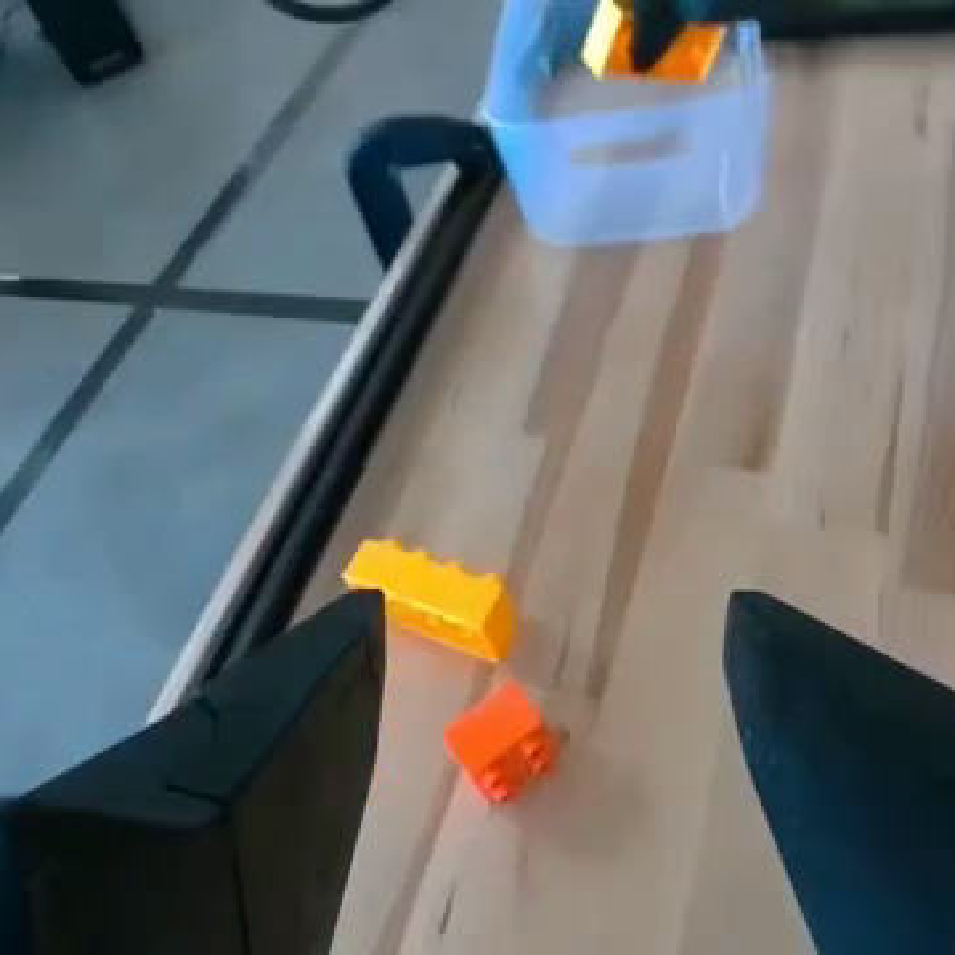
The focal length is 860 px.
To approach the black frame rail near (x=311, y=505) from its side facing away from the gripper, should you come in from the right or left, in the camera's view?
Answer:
left
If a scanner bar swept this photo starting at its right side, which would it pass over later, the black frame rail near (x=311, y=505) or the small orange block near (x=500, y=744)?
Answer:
the black frame rail
